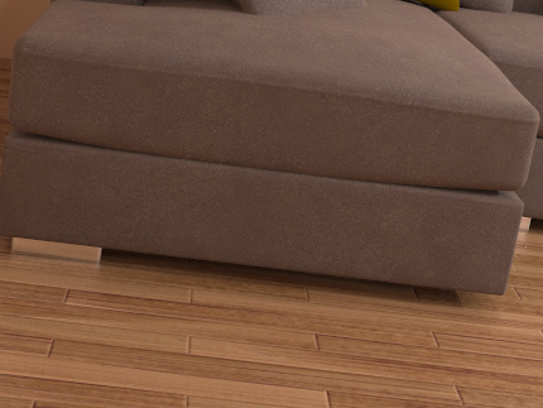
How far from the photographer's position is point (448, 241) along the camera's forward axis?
2768 mm

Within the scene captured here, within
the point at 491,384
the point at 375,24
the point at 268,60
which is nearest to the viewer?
the point at 491,384

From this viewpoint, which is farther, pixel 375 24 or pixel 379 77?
pixel 375 24

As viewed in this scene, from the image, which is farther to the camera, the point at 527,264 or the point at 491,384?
the point at 527,264

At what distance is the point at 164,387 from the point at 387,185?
2.61 feet

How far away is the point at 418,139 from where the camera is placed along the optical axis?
2.67m

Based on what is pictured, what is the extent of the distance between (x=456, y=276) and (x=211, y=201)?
63cm

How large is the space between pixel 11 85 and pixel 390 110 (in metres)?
0.89

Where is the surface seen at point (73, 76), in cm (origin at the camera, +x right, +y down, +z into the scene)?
(-46, -30, 258)

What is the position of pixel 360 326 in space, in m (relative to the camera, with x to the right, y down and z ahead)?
(0.21, 0.28, 2.66)

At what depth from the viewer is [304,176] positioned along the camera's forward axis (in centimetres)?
270

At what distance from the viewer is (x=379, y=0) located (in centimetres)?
369

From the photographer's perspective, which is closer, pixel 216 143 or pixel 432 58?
pixel 216 143

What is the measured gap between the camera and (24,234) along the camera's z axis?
8.88 ft

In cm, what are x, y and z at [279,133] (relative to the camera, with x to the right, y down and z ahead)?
(2, -17, 265)

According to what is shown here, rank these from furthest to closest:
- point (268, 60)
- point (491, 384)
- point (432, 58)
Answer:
point (432, 58), point (268, 60), point (491, 384)

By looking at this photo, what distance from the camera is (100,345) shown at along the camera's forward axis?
7.77ft

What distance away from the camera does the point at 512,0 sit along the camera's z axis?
159 inches

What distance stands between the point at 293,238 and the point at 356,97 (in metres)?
0.38

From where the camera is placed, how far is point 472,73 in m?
2.85

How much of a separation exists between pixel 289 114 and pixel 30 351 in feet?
2.67

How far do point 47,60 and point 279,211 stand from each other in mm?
663

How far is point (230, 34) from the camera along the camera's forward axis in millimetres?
2782
